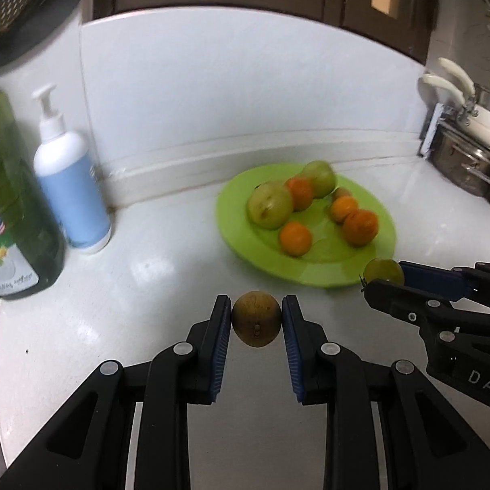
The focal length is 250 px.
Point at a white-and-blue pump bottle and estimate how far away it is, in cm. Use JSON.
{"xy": [62, 165], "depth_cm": 16.2}
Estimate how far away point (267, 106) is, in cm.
31.9
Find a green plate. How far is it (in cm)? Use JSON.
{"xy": [331, 263], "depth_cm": 24.1}
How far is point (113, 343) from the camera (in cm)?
17.3
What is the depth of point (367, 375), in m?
0.068
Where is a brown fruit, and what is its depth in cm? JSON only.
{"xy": [255, 312], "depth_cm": 11.2}
